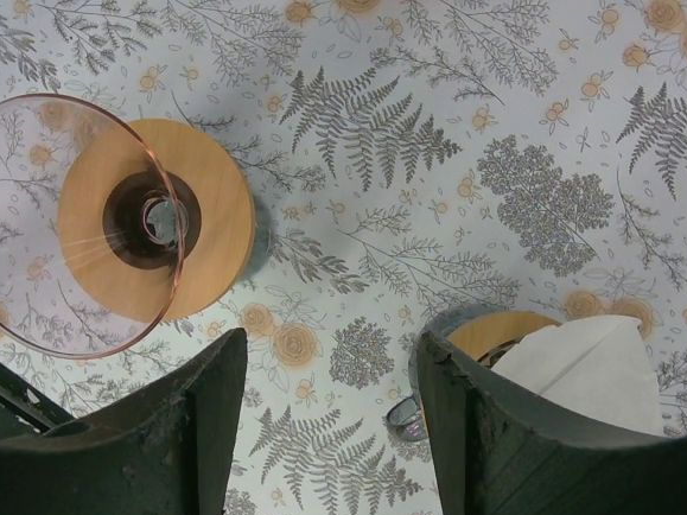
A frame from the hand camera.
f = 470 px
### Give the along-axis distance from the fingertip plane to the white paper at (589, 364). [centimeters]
3.1 cm

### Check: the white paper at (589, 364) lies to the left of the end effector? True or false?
false

